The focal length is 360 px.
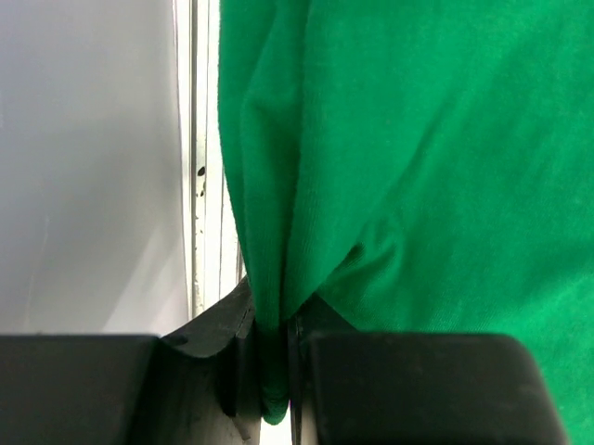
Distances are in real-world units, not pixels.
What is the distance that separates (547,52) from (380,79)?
0.209 ft

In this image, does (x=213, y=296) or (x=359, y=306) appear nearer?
(x=359, y=306)

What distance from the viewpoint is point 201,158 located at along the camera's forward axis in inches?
7.81

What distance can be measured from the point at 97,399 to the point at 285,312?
73mm

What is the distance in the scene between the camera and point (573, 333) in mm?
161

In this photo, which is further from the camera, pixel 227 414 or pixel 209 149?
pixel 209 149

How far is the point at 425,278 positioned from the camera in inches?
6.10

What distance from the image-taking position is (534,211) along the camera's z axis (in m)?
0.147

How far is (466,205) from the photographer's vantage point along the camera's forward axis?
0.483 ft

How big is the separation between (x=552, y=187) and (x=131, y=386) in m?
0.164

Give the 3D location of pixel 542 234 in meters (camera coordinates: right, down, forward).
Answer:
(0.104, 0.002, 0.149)

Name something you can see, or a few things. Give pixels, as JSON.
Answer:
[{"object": "metal rail", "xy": [197, 158]}]

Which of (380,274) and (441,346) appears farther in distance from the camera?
(380,274)

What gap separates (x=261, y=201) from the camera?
0.106 metres

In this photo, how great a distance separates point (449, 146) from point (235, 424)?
0.400 feet

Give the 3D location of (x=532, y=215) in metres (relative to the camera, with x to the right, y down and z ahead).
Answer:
(0.098, -0.005, 0.147)

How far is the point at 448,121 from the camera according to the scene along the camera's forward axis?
0.451 feet

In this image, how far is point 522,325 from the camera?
0.156m
